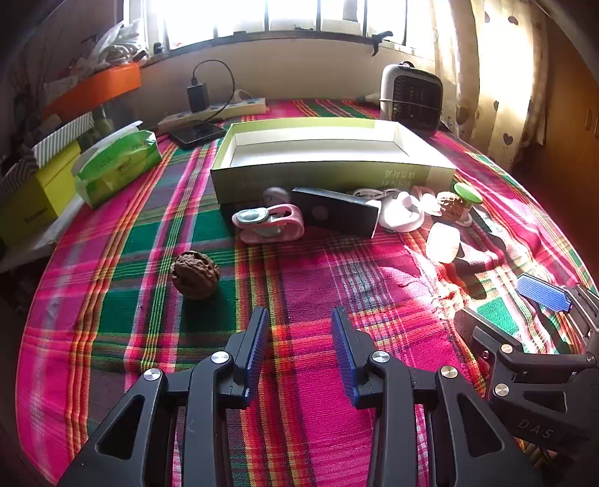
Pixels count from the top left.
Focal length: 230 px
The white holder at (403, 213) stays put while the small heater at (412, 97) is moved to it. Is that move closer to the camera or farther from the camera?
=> closer
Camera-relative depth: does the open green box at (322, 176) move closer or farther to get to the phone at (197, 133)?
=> farther
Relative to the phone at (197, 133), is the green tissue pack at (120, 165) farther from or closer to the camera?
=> closer
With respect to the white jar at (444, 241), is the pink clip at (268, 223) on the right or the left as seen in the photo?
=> left
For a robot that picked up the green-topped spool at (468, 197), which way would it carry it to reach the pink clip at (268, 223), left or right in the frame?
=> left
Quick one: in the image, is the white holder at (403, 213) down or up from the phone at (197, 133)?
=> down
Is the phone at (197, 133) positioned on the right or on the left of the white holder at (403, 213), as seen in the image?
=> left
